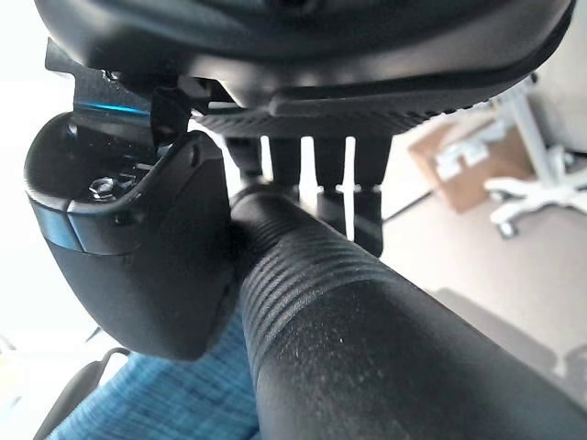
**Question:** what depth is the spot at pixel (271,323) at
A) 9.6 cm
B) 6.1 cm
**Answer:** B) 6.1 cm

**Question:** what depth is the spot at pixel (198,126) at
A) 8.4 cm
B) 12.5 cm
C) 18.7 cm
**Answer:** A) 8.4 cm

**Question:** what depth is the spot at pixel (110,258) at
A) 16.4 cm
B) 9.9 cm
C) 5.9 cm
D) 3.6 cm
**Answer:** C) 5.9 cm

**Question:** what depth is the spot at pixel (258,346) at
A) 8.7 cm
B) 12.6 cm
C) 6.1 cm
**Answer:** C) 6.1 cm

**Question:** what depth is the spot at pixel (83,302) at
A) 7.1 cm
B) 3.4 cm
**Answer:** A) 7.1 cm

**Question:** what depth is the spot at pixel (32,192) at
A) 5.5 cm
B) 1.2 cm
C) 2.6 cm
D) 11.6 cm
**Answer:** A) 5.5 cm

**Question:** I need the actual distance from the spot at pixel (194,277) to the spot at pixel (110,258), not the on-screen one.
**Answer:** 2.1 cm

